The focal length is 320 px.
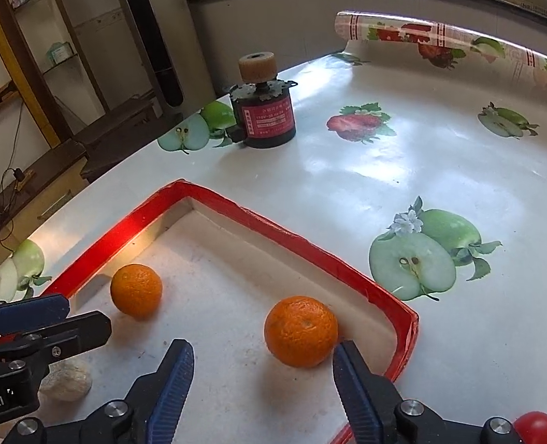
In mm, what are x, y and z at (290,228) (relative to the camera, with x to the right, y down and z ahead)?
(13, 5, 230)

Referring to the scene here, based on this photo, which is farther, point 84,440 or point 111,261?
point 111,261

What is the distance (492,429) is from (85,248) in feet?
1.005

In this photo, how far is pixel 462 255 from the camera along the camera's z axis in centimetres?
18.8

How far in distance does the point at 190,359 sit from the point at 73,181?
1715mm

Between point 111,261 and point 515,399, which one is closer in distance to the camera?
point 515,399

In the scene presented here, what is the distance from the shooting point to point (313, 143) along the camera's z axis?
1.001 ft

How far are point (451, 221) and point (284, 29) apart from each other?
1.554m

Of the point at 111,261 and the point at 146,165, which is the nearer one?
the point at 111,261

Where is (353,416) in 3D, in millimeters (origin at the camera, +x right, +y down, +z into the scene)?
(25, 58, 82)

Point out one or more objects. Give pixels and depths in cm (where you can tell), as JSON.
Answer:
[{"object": "red tomato", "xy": [538, 437]}, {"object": "red-rimmed white tray", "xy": [294, 240], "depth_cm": 18.2}]

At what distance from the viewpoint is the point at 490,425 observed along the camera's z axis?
0.058 m

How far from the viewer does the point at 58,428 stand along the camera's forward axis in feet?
0.191

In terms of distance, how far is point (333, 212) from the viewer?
23.5 centimetres

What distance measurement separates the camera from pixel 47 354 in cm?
10.4

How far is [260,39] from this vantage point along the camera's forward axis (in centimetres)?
155.3

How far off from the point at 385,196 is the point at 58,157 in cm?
187.5

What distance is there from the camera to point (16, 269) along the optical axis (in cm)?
23.7
